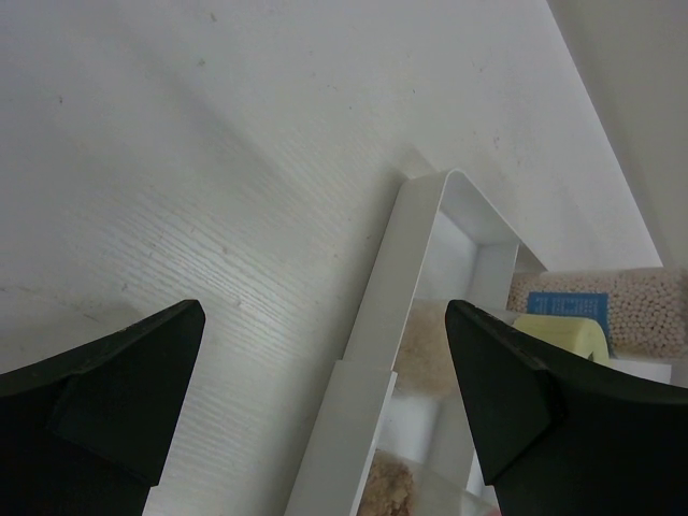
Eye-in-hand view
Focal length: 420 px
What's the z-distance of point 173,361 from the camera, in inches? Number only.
5.1
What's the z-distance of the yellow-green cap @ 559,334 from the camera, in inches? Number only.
7.5
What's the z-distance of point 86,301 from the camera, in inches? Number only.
6.3
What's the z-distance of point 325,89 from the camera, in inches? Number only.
9.4
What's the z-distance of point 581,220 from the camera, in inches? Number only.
19.1
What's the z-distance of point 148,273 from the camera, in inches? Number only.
6.9
